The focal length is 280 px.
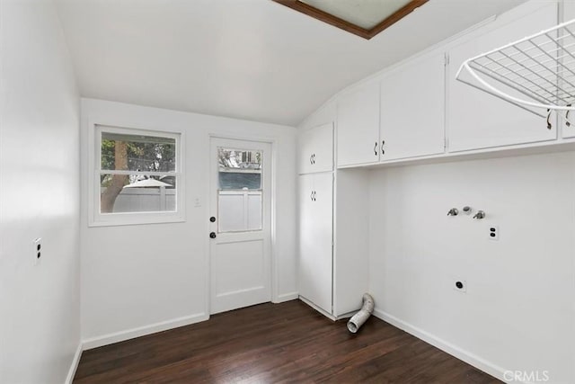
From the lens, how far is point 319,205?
10.3 feet

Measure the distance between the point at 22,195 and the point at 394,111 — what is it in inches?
95.1

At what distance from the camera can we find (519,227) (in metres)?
1.95

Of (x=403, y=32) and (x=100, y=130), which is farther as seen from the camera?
(x=100, y=130)

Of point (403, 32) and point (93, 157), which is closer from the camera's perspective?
point (403, 32)

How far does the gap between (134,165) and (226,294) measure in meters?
1.73

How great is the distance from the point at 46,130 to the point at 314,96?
230 centimetres

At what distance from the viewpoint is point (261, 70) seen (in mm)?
2441

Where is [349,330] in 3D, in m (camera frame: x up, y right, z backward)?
(-1.36, 0.61, -2.71)

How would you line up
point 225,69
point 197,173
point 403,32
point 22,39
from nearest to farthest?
point 22,39
point 403,32
point 225,69
point 197,173

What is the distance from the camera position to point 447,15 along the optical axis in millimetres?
1771

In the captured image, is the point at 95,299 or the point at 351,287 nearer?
the point at 95,299

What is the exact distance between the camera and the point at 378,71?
8.11 feet

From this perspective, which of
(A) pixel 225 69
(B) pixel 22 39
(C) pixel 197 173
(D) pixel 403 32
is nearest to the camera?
(B) pixel 22 39

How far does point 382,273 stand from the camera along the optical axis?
300 centimetres

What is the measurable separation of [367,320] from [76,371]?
2590 mm

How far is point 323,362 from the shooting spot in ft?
7.39

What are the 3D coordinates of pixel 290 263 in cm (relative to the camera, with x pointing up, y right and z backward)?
(-92, 4, -357)

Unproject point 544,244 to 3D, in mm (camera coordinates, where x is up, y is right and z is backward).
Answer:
(-345, 1704, -1830)

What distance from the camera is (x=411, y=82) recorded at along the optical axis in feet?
7.19

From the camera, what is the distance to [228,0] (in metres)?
1.70

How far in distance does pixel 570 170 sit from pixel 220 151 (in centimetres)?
299

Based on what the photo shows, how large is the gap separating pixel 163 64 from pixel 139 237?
5.28ft
